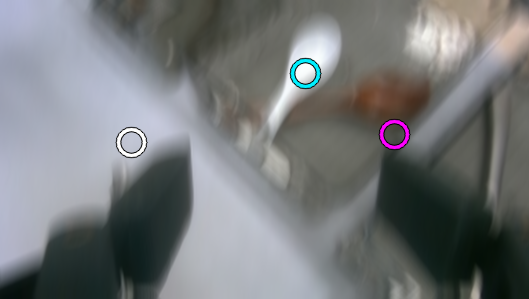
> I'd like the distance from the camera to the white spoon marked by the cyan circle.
270 mm
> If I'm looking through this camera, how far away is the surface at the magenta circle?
266 mm
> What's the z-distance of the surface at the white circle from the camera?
262 mm
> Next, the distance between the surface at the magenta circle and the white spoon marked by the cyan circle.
96 mm
